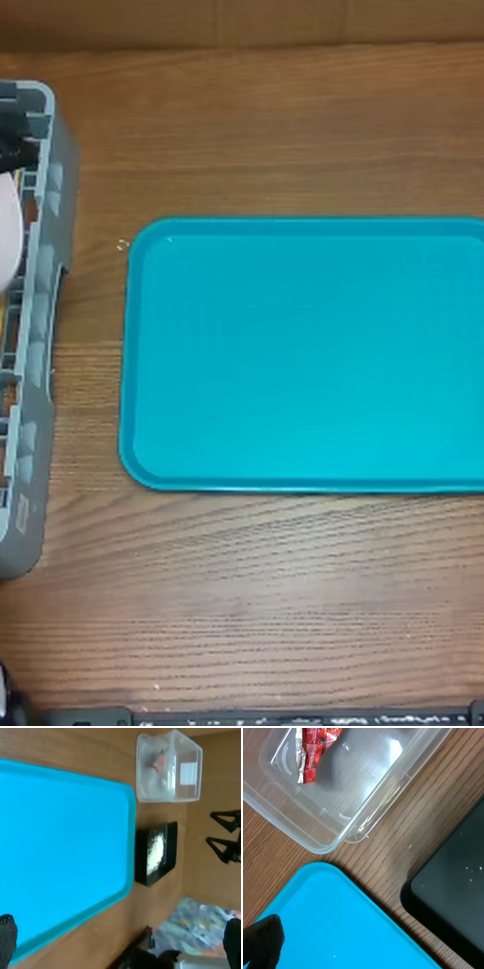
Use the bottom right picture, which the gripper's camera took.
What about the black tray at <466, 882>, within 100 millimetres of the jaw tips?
no
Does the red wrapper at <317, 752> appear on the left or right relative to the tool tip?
left
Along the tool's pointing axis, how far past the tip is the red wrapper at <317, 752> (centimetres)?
20.9 centimetres
